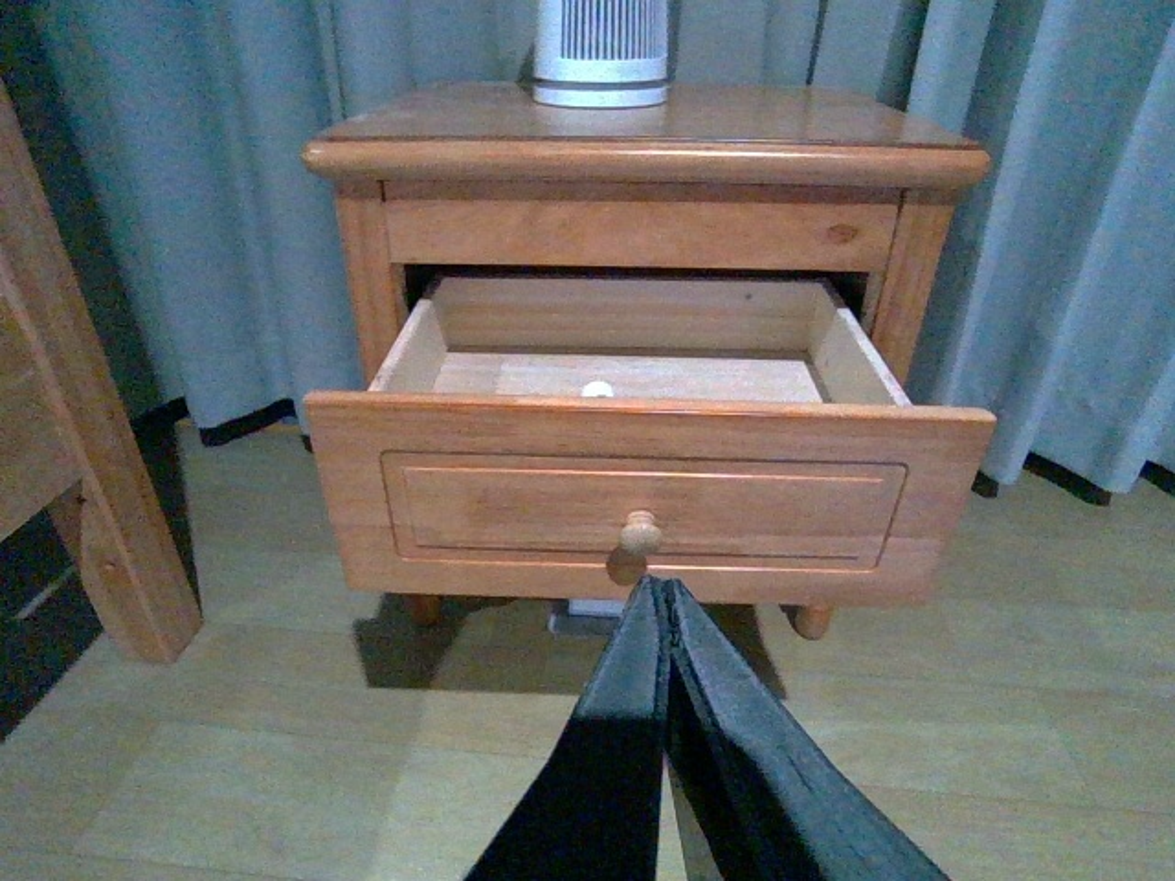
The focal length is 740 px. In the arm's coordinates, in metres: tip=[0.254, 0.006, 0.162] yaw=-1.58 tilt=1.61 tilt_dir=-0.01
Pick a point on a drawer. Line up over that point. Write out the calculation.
Drawer: at (641, 489)
Where the gripper would land: below the image
Offset right in the image ≈ 0.026 m
Offset up in the image ≈ 0.285 m
Image right, in the arm's axes = (cos(yaw), sin(yaw)) = (cos(-1.58), sin(-1.58)) = (-0.009, -1.000)
Image up, in the arm's axes = (-sin(yaw), cos(yaw)) = (1.000, -0.009)
Move = offset right · image right + offset up · image up = 0.026 · (-0.009, -1.000) + 0.285 · (1.000, -0.009) = (0.285, -0.029) m
Goal = tip + move = (0.254, 0.006) + (0.285, -0.029) = (0.539, -0.023) m
Distance to move = √(0.285² + (-0.029)²) = 0.286 m
Lined up before moving (within 0.02 m)? 0.286 ≥ 0.02, so no
